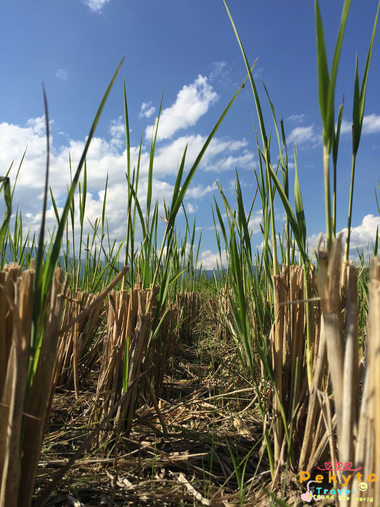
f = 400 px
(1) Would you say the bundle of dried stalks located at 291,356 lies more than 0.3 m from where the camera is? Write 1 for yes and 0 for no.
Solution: 1
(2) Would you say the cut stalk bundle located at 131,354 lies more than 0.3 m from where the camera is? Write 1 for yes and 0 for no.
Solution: 1
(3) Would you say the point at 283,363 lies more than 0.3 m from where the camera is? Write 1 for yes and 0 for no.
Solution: 1
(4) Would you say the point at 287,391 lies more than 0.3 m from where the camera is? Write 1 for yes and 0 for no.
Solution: 1
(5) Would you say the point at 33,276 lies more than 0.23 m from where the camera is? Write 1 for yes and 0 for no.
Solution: 1
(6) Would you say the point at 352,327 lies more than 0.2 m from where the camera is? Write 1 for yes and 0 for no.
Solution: 1
